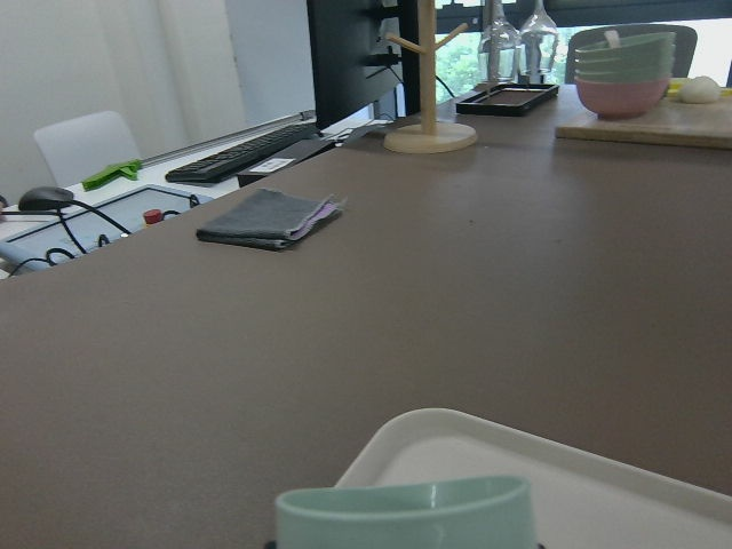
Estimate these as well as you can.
**Question:** Estimate depth: pixel x=428, y=413. Report lengths in centimetres. Just the number.
**Answer:** 29

**Question:** Who is nearer to the camera, pixel x=370, y=494 or pixel x=403, y=327?
**Answer:** pixel x=370, y=494

**Question:** Estimate the distance from the camera to pixel x=555, y=260. Report lengths in centimetres. Just the number.
**Answer:** 46

